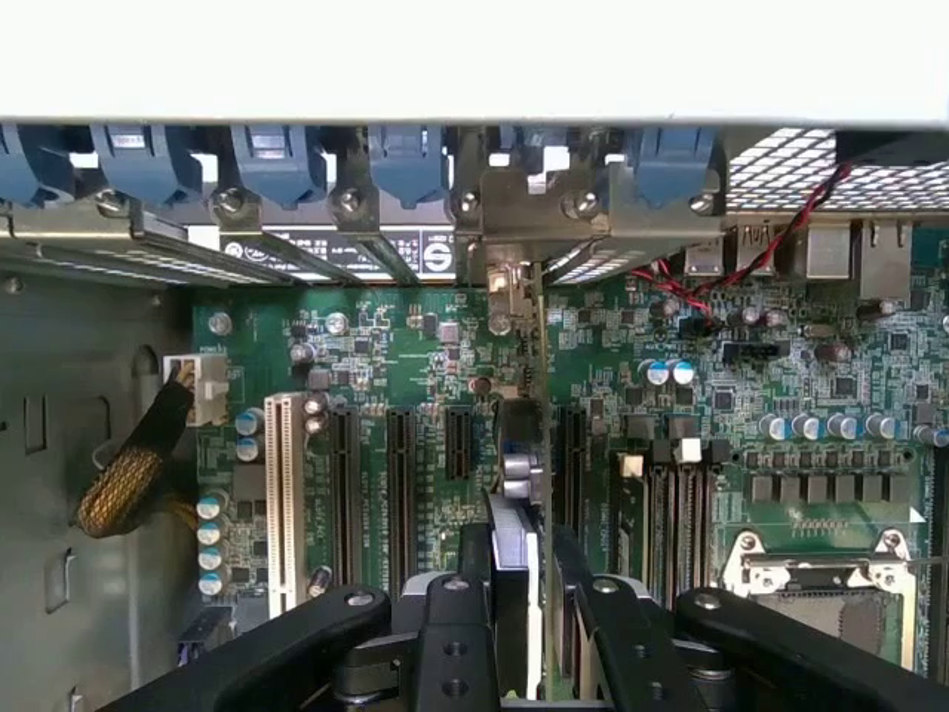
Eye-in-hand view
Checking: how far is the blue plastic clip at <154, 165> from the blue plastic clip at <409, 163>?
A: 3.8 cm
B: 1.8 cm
A: 3.8 cm
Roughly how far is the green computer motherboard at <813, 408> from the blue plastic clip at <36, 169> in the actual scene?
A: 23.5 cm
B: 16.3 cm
A: 23.5 cm
